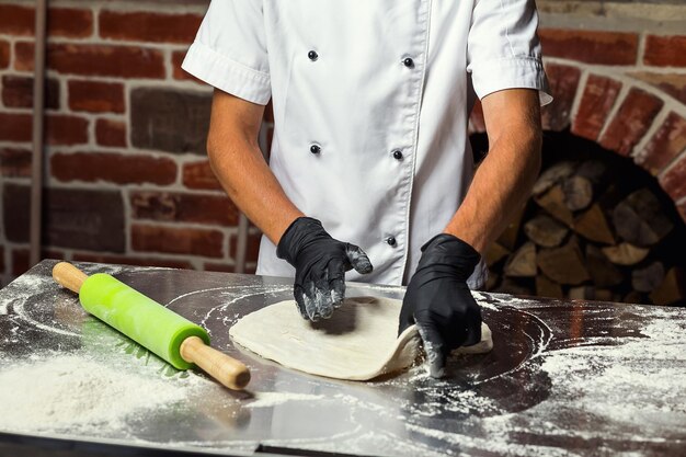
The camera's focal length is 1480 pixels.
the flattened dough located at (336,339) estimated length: 33 centimeters
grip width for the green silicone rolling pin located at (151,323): 5 centimeters
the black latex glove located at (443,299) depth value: 180 centimeters
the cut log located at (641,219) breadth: 11 centimeters
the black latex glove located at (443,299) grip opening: 9 centimeters
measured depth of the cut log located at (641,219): 298 centimeters
